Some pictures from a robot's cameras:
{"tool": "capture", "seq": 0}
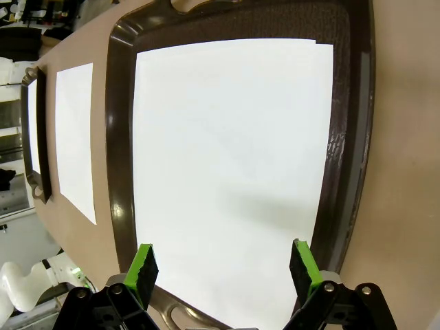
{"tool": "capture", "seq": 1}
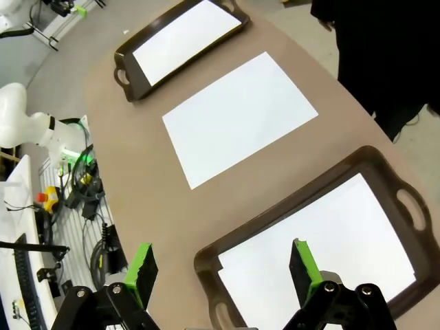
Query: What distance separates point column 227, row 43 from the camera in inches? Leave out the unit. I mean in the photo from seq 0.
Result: 7.7
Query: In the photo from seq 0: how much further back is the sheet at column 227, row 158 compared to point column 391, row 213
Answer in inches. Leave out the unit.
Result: 2.8
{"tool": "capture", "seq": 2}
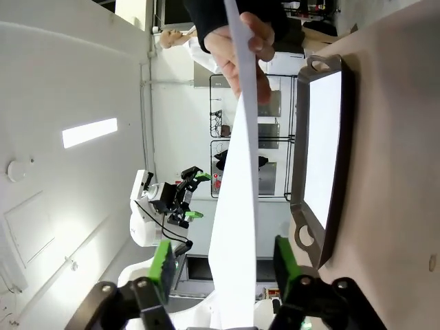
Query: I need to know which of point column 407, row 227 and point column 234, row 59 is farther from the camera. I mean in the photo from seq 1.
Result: point column 234, row 59
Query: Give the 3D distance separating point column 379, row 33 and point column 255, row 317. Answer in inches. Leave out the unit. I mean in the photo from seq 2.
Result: 31.1
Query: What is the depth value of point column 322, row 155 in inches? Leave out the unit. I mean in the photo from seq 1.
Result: 17.0
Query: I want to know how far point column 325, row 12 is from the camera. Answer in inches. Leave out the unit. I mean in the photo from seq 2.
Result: 83.8
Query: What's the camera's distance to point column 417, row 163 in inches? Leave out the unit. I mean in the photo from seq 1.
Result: 43.4
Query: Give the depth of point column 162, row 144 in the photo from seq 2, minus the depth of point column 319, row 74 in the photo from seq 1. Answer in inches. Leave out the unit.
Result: 158.6
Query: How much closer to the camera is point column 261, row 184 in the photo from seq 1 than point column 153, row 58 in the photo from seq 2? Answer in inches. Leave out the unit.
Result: 142.2
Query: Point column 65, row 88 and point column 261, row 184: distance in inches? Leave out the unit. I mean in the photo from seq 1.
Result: 123.0
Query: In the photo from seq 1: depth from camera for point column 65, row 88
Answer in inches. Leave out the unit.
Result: 100.8
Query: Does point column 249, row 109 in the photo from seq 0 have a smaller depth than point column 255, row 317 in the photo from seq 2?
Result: yes
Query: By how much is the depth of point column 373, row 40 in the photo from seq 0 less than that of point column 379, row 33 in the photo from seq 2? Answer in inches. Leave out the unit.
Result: 4.7
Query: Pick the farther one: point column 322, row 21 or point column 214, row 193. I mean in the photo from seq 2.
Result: point column 214, row 193
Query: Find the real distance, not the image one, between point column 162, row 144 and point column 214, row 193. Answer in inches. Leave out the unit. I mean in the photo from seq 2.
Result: 53.6
